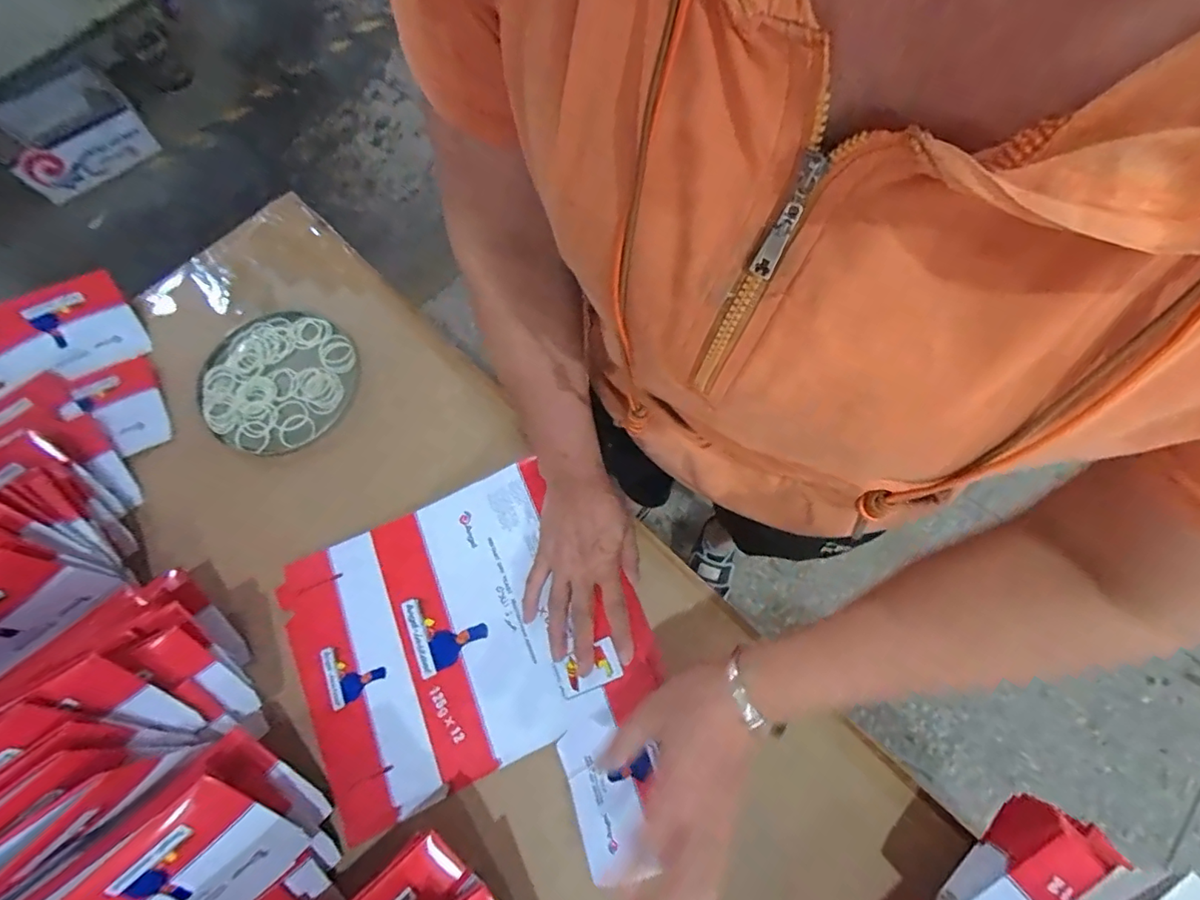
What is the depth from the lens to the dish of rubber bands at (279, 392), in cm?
59.5
